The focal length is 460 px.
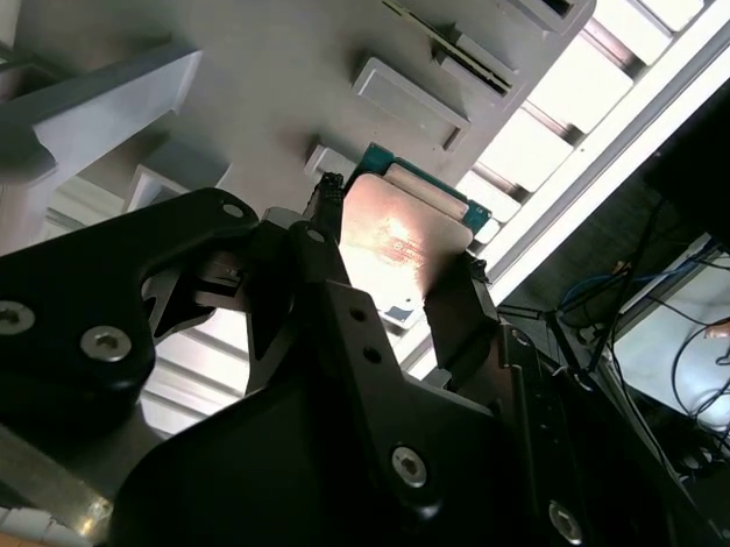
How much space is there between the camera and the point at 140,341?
6.7 centimetres

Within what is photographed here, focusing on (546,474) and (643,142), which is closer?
(546,474)

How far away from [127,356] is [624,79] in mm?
249

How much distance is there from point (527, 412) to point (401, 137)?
0.574ft

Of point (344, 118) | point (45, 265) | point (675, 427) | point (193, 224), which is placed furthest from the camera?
point (675, 427)

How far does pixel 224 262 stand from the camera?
0.101 meters

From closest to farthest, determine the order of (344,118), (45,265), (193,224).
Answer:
(45,265) → (193,224) → (344,118)

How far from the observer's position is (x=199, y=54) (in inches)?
8.38

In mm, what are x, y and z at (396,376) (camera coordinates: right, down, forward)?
(5, 17, 78)

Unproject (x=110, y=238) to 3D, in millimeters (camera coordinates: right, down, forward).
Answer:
(-45, -6, 81)

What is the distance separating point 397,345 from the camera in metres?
0.323

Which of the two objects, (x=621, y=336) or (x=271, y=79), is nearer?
(x=271, y=79)

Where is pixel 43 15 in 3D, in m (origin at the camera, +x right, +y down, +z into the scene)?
(-0.147, -0.118, 0.207)

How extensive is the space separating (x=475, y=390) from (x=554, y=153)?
0.179m

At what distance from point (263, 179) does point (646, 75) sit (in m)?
0.198

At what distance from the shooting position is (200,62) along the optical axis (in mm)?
216

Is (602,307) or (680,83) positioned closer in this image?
(680,83)

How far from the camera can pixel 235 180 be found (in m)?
0.249

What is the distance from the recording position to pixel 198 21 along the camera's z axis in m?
0.206

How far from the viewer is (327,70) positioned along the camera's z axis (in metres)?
0.216

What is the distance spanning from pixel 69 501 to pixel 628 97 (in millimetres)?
266

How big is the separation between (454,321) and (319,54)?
146 millimetres

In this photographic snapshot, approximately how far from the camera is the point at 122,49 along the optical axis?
0.214 m
